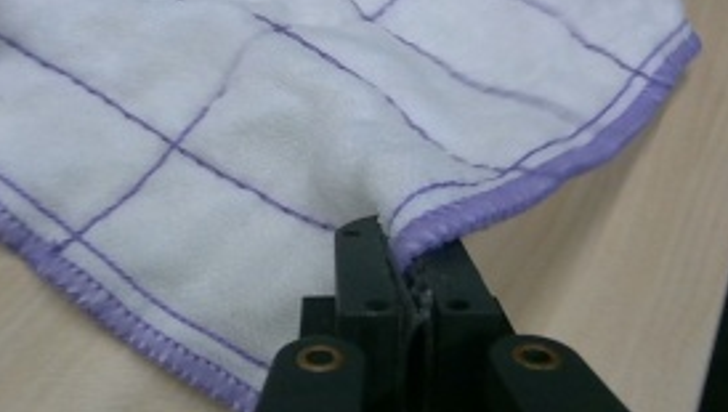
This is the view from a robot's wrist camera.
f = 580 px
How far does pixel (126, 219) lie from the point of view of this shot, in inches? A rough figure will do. 5
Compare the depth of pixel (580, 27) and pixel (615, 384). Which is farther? pixel (580, 27)
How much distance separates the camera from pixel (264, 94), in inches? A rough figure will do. 6
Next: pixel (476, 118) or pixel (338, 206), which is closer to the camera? pixel (338, 206)
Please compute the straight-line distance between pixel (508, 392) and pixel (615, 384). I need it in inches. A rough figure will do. 4
